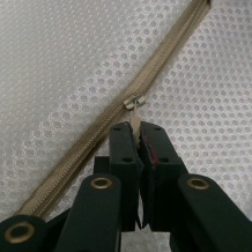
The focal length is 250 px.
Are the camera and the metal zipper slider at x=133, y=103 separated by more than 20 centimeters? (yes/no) no
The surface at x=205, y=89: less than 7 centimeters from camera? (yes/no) no
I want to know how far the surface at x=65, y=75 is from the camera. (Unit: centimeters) Relative to the camera, the surface at x=65, y=75 sits at a depth of 14 centimeters.
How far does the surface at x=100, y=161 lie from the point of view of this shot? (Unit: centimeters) The estimated depth of the surface at x=100, y=161 from the camera is 9 centimeters.
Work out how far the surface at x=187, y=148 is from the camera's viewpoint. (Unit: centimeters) The range from the camera to the surface at x=187, y=148 is 12 centimeters.
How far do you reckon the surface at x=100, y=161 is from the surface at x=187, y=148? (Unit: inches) A string stretched from the surface at x=100, y=161 to the surface at x=187, y=148 would measure 2 inches.
